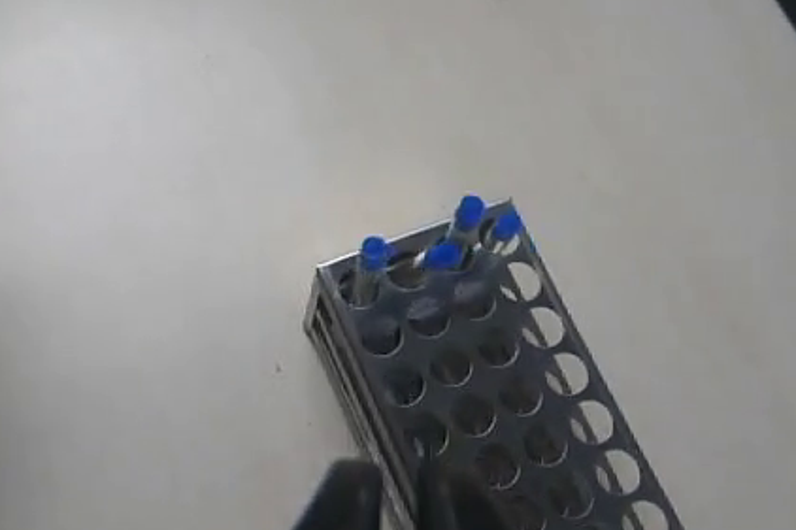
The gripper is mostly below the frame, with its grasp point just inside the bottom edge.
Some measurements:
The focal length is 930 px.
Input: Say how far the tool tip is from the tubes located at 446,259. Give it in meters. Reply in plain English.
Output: Straight-line range from the fingertips to the tubes located at 446,259: 0.332 metres.
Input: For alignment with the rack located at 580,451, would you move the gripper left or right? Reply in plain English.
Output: Relative to the end effector, the rack located at 580,451 falls on the right.
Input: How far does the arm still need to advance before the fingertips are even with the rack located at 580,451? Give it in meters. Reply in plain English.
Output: The axial distance from the jaws to the rack located at 580,451 is 0.280 metres.
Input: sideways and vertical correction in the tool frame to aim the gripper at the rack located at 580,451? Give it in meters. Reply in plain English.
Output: To center the rack located at 580,451 on the tool axis, the gripper moves 0.085 metres right and 0.158 metres down.
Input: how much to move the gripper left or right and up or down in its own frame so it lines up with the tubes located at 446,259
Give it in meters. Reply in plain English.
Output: The alignment correction needed for the tubes located at 446,259 in the tool frame is 0.023 metres right and 0.077 metres down.
